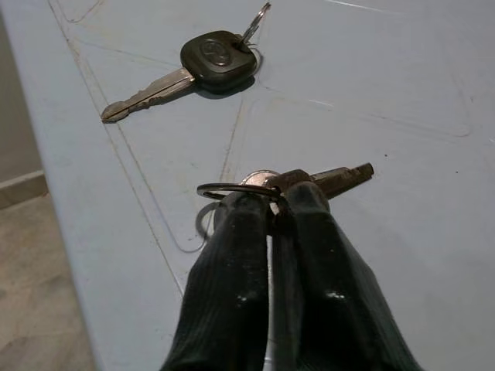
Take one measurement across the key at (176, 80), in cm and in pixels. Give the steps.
Real span ≈ 7.2 cm
Edge pixels: (101, 118), (247, 46)
Span in pixels = √((247 - 101)² + (118 - 46)²) = 163 px
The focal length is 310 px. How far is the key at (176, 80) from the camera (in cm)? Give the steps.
Depth = focal length × real span / span in pixels = 310 × 7.2 / 163 = 13.7 cm
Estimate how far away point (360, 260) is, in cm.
7.1
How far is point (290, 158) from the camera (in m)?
0.124
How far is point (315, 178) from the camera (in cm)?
11.8
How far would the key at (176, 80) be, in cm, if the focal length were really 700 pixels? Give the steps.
Depth = focal length × real span / span in pixels = 700 × 7.2 / 163 = 30.9 cm
